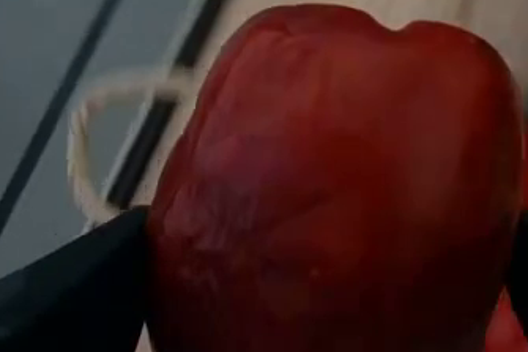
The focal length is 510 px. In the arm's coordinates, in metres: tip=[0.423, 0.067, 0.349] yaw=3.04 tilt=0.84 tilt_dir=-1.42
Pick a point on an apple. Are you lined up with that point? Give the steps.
Apple: pixel (330, 212)
Where the gripper would land if lowered straight down: (335, 234)
Error right in the image ≈ 0.006 m
Error up in the image ≈ -0.006 m, after correcting for the viewing angle (in raw pixels, the point is above the landing spot)
Image right, in the arm's axes = (cos(yaw), sin(yaw)) = (cos(3.04), sin(3.04)) = (-0.995, 0.101)
Image up, in the arm's axes = (-sin(yaw), cos(yaw)) = (-0.101, -0.995)
Move = error right · image right + error up · image up = 0.006 · (-0.995, 0.101) + (-0.006) · (-0.101, -0.995) = (-0.005, 0.007) m
New position = tip + move = (0.423, 0.067) + (-0.005, 0.007) = (0.418, 0.074) m
Distance to move = √((-0.005)² + 0.007²) = 0.009 m
Lined up (within 0.02 m)? 0.009 < 0.02, so yes
